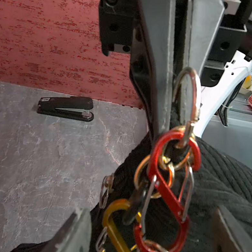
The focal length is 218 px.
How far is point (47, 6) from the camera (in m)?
0.628
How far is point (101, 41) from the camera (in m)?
0.163
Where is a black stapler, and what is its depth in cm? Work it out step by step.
Location: (66, 108)
Edge pixels: (37, 105), (91, 109)
Apparent size = √((91 - 37)² + (109 - 105)²) = 54 px
Physical size ≈ 14.3 cm
Depth = focal length × physical size / apparent size = 218 × 14.3 / 54 = 57.7 cm
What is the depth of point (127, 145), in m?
0.599
